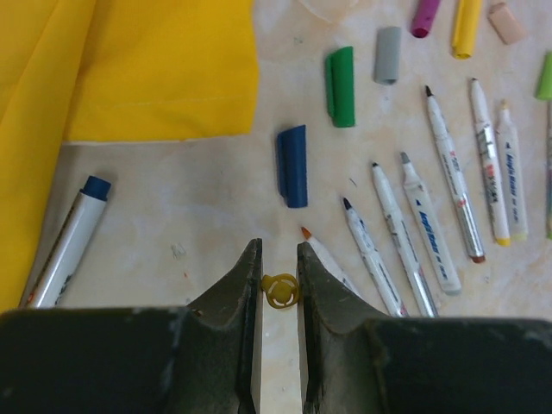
what is distance of the small yellow cap at (x=279, y=291) to the camera
(in mm)
122

Is the surface at (x=210, y=230) less than 100 mm from the camera?
no

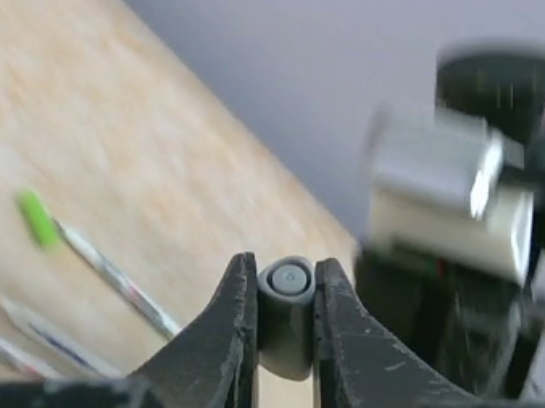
what is distance of the small grey pen cap at (x=291, y=318) to the camera
(in mm)
130

Is the surface at (x=326, y=91) less than 1100 mm from the camera?
yes

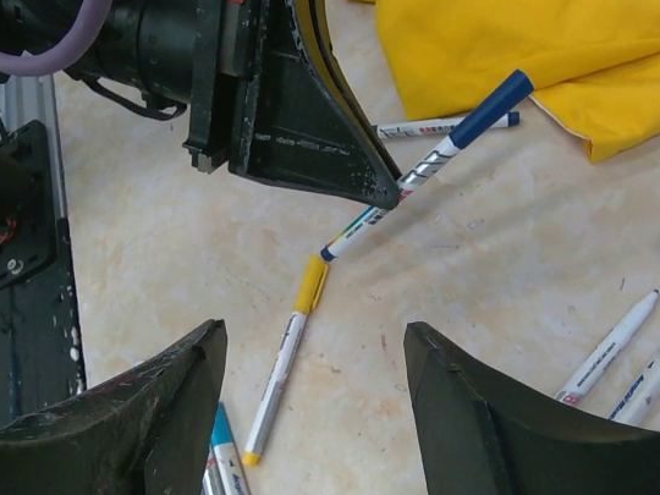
what is distance of the surface at (x=357, y=65) to the camera
(in mm)
412

Is the surface at (x=154, y=433) less than 63 mm from the camera?
no

